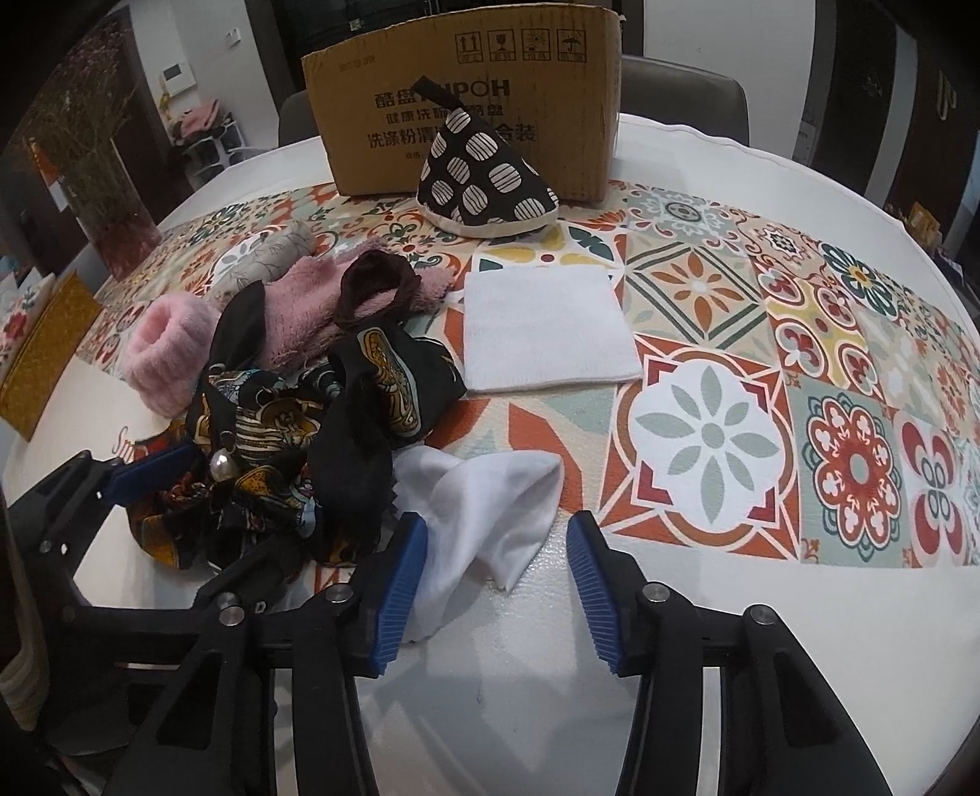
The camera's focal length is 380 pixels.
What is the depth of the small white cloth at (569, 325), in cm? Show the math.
True size: about 7.7 cm
Endpoints: (463, 331), (627, 322)
Size in the image = sqrt((627 - 463)^2 + (331 - 322)^2) = 164 px
Depth = focal length * true size / size in the image = 380 * 7.7 / 164 = 17.8 cm
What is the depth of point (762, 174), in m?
0.29
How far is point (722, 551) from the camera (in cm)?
11.4
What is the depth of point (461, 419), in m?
0.15
